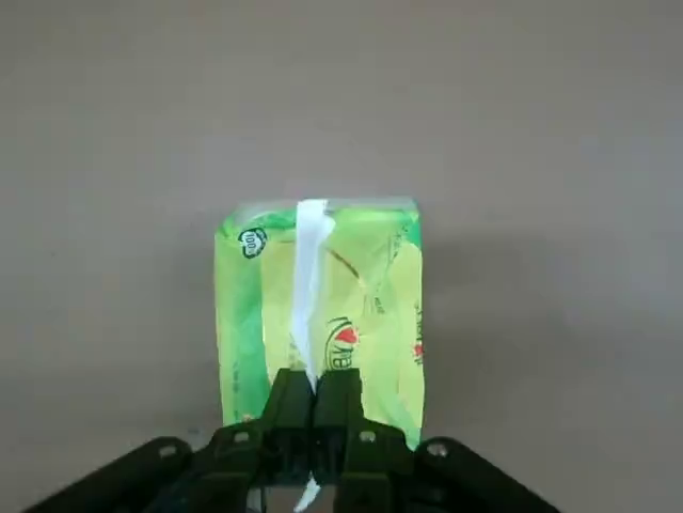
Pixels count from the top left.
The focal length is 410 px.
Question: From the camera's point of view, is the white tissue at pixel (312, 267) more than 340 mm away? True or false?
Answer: false

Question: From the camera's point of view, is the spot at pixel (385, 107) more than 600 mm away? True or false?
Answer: false

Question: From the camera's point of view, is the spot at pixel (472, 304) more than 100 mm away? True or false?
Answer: true

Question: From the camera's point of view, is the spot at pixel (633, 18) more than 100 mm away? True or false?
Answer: true

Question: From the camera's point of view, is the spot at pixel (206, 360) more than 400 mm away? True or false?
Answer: false

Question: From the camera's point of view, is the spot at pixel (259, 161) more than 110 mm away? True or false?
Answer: true

